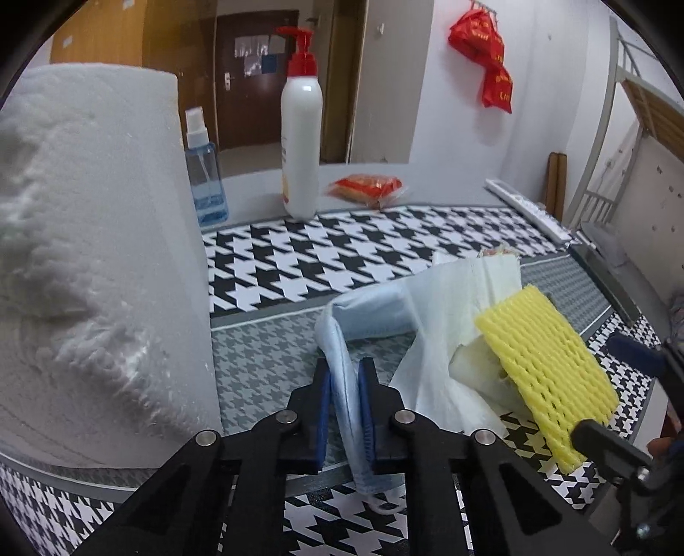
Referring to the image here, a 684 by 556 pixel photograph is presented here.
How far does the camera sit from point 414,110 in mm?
1028

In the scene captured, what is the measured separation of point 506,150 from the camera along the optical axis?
50.33 inches

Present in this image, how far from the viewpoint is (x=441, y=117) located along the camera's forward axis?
3.432 feet

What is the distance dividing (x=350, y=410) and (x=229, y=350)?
3.56 inches

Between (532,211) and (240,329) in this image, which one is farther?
(532,211)

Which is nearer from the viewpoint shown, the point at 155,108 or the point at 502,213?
the point at 155,108

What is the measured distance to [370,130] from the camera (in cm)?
149.2

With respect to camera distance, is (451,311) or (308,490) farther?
(451,311)

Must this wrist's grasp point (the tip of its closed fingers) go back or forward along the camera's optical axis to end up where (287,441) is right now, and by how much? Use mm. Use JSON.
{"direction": "back", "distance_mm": 61}

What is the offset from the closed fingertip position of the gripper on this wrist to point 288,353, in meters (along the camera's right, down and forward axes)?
(-0.034, 0.000, 0.028)

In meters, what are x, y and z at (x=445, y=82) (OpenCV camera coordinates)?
(0.495, -1.051, 0.894)

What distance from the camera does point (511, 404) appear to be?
0.13m

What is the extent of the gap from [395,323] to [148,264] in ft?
0.42

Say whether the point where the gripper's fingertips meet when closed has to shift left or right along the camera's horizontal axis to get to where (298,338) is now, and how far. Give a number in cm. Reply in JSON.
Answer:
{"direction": "left", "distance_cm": 2.9}

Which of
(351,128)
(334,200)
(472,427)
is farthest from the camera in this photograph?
(351,128)

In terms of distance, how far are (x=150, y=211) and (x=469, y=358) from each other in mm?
179

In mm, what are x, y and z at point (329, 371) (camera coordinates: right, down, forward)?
(-6, 33, 114)

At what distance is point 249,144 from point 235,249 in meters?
3.64

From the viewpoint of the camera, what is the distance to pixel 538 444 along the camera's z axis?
4.59 inches

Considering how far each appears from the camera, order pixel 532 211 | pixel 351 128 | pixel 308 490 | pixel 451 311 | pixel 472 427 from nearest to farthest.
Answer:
pixel 308 490 → pixel 472 427 → pixel 451 311 → pixel 532 211 → pixel 351 128

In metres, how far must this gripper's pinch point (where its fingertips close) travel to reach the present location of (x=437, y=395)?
0.06

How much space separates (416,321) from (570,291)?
0.792 ft

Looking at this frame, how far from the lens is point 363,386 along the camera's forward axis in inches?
3.92

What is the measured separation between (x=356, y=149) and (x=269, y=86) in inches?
81.26

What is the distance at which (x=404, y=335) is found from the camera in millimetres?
174

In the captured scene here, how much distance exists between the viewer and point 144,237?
71mm

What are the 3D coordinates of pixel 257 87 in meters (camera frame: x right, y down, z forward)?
(-1.117, -2.701, 2.442)
